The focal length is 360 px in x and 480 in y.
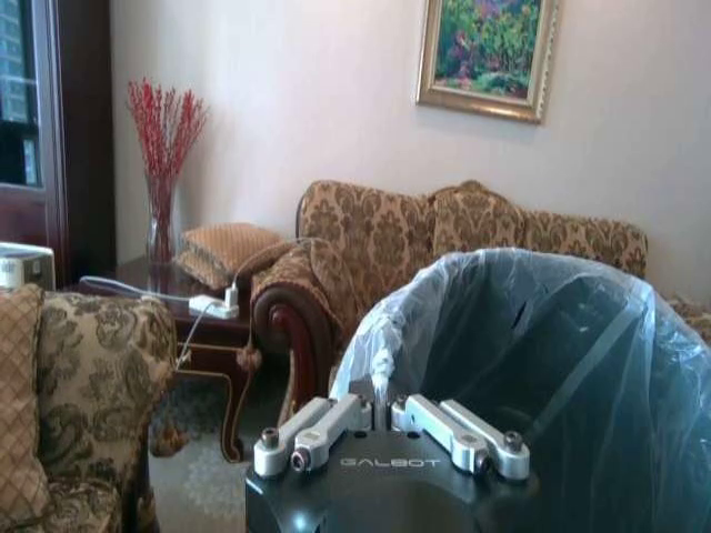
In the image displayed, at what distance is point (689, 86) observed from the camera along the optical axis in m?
2.341

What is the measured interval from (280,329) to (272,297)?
0.331ft

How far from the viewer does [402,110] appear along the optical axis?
2.266 metres

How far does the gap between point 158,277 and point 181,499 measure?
0.873 metres

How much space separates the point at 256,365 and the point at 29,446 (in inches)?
30.13

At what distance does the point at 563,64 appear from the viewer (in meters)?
2.282

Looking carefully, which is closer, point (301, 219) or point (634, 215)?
point (301, 219)

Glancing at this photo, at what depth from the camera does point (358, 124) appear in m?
2.259

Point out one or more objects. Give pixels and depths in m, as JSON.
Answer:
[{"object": "power strip", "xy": [212, 302], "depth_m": 1.515}]

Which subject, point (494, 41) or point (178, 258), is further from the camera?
point (494, 41)

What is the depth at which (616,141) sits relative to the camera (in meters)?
2.368

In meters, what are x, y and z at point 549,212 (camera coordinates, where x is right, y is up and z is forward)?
(1.158, 0.245, 2.171)

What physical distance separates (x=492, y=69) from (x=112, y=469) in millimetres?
2385

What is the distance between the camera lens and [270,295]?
1.418 metres

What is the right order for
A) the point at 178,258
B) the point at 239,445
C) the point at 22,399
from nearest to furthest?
the point at 22,399 < the point at 239,445 < the point at 178,258

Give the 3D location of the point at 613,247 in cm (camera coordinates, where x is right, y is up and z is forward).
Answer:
(151.8, 8.5, 211.8)

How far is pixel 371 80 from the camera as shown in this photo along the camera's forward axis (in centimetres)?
223.0

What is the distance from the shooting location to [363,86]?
2232mm
